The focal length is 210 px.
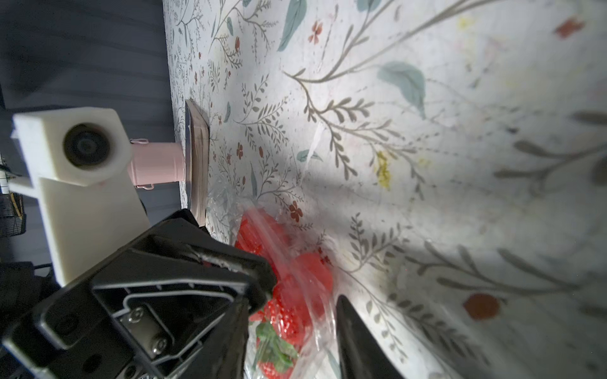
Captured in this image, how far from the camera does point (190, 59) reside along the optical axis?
35.3 centimetres

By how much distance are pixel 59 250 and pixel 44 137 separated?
2.01 inches

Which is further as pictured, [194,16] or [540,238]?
[194,16]

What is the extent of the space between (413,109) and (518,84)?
0.028 metres

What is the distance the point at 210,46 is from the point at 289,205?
0.751 ft

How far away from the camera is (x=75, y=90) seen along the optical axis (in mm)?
485

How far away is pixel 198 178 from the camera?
1.092 ft

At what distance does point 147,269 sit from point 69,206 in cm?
4.5

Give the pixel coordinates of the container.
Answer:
[295,262]

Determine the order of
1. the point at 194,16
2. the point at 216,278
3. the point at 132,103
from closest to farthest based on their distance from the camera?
the point at 216,278 → the point at 194,16 → the point at 132,103

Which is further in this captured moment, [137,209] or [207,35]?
[207,35]

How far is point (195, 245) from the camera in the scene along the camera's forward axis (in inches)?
4.68

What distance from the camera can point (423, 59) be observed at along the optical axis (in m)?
0.076

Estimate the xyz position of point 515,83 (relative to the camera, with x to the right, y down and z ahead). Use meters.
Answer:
(0.061, -0.026, 0.058)

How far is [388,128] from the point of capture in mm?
89

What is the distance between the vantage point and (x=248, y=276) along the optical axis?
3.90 inches

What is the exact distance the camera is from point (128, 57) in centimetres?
52.4

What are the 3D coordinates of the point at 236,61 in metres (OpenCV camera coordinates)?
(-0.057, -0.113, 0.207)
